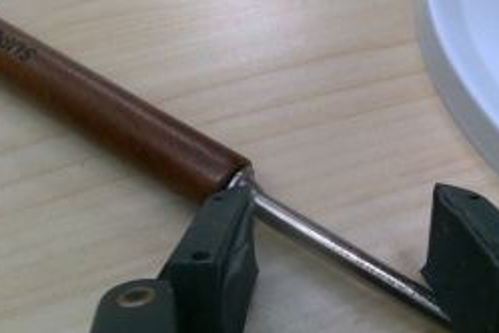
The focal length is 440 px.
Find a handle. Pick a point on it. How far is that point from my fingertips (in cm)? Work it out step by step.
Where the fingertips would meet: at (340, 217), depth: about 11.2 cm
Handle: at (183, 157), depth: about 9.9 cm
Forward = object depth - fingertip depth = 9.9 - 11.2 = -1.3 cm
Right of the fingertips: about -3.7 cm
Down from the fingertips: about -1.4 cm
Straight-line distance = sqrt(forward^2 + right^2 + down^2) = sqrt((-1.3)^2 + (-3.7)^2 + (-1.4)^2) = 4.2 cm
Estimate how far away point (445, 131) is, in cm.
13.4
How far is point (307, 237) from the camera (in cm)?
11.2
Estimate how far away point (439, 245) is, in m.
0.089
